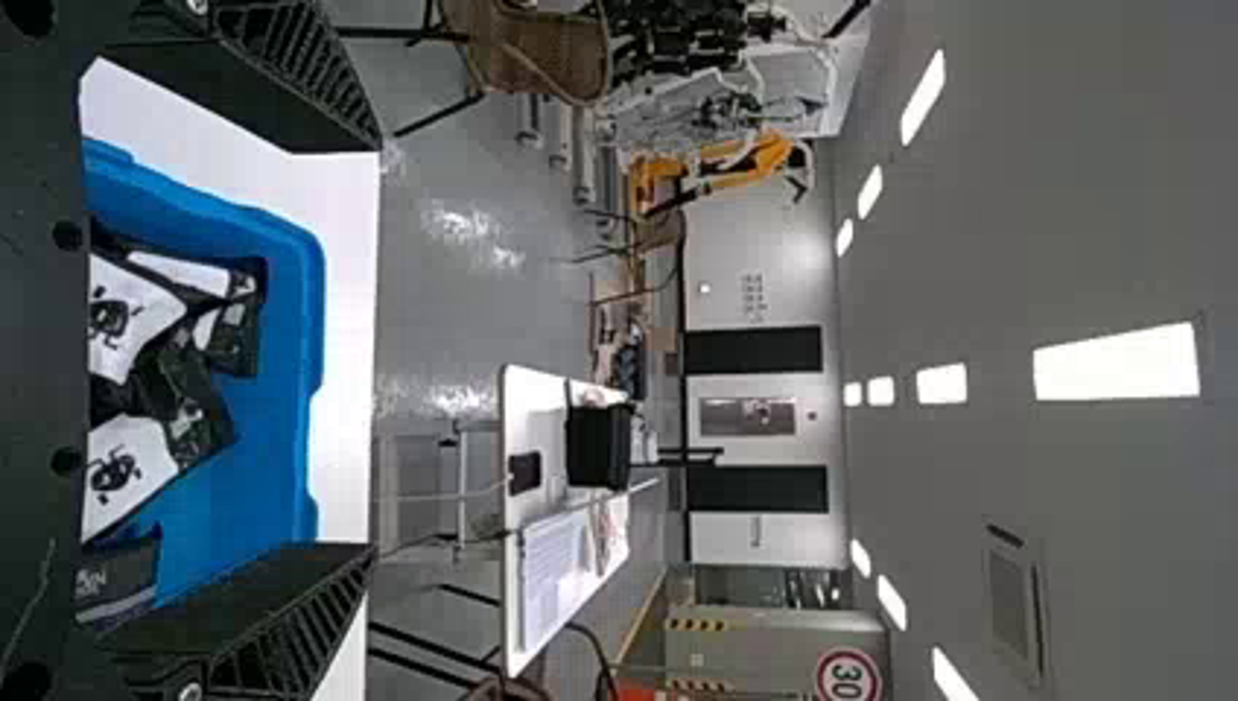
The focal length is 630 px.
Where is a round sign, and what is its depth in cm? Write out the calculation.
Pixel: (854, 673)
Edge pixels: (816, 674), (877, 674)
Apparent size = 877 − 816 = 61 px
Actual size ≈ 45.0 cm
Depth = focal length × actual size / apparent size = 630 × 45.0 / 61 = 464.8 cm
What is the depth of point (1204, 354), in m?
2.171
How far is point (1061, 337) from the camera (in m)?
3.126
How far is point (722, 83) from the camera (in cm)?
404.3
